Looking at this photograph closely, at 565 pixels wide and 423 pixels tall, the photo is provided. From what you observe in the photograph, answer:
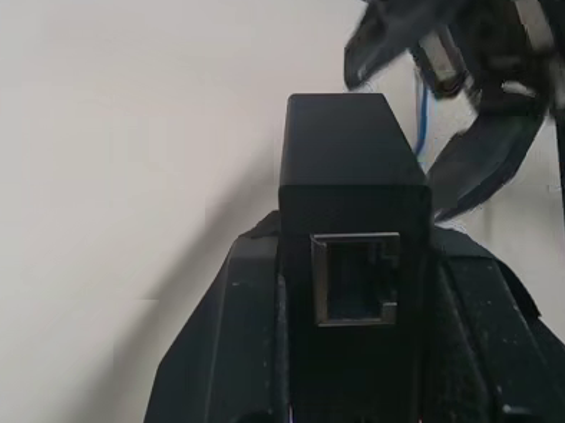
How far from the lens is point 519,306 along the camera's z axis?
0.227 feet

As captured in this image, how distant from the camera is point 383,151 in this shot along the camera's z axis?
0.09 meters

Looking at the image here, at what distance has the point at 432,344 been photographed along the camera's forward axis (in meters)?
0.08

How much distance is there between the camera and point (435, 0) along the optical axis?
171 mm

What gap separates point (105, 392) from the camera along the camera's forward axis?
0.18 meters

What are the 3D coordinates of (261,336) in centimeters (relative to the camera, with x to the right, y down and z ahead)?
(-0.2, 1.5, 6.7)

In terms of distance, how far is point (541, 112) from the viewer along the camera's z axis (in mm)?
185

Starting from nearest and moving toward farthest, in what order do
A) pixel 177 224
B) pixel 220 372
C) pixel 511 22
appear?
pixel 220 372, pixel 511 22, pixel 177 224

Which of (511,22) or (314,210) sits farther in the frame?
(511,22)

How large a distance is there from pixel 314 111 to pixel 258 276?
41 mm

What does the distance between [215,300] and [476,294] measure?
0.03 meters

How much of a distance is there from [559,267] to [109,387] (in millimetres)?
297

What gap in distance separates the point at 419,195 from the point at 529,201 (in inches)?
14.74

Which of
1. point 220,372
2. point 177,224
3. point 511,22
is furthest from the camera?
point 177,224

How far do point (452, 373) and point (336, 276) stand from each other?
0.060 feet

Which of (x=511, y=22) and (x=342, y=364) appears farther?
(x=511, y=22)

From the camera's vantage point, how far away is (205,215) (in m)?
0.26

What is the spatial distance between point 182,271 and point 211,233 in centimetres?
2.9

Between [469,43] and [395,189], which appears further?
[469,43]

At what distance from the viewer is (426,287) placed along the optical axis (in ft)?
0.25

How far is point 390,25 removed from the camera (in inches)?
6.70

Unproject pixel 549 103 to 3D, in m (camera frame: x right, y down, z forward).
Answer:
(0.089, -0.036, 0.185)

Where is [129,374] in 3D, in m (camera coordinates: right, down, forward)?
(-0.051, 0.055, 0.192)
